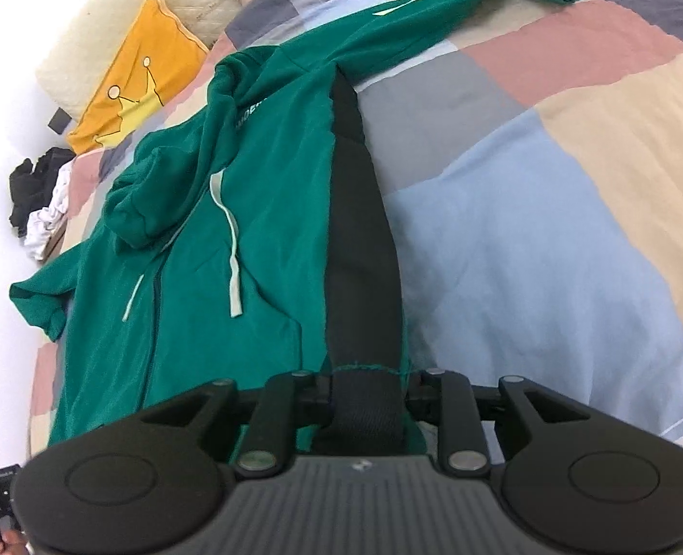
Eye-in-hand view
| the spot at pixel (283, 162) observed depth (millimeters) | 320 |
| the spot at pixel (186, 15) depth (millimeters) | 839 |
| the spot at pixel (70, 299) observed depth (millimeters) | 605 |
